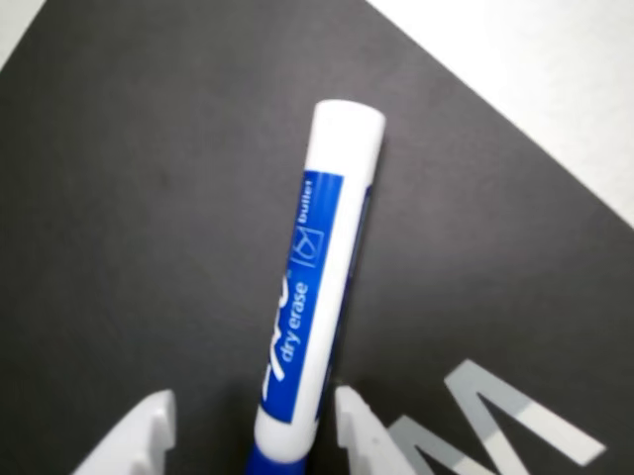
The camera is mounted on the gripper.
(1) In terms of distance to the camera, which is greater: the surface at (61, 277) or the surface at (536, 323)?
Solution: The surface at (61, 277), it's more distant.
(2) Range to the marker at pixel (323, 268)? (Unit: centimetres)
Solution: It's about 8.0 centimetres away.
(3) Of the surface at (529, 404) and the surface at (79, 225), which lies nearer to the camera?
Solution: The surface at (529, 404) is closer.
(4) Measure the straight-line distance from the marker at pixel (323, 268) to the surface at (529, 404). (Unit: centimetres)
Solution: Looks like 6.4 centimetres.
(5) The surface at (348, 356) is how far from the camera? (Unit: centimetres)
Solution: Looks like 9.6 centimetres.
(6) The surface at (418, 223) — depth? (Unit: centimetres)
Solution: The depth is 9.1 centimetres.
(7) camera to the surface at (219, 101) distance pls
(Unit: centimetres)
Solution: It's 9.9 centimetres away.
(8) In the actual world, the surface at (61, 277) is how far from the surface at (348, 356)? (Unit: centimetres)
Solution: About 9.7 centimetres.
